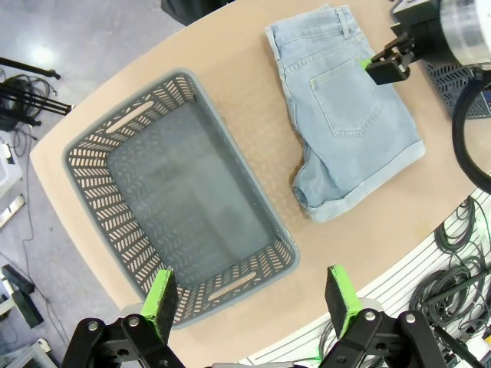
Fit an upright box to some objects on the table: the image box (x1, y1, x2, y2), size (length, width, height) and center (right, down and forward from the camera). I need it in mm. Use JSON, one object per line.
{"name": "gray plastic basket", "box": [65, 70, 299, 327], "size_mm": [321, 225, 116], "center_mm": [-96, 27, 409]}

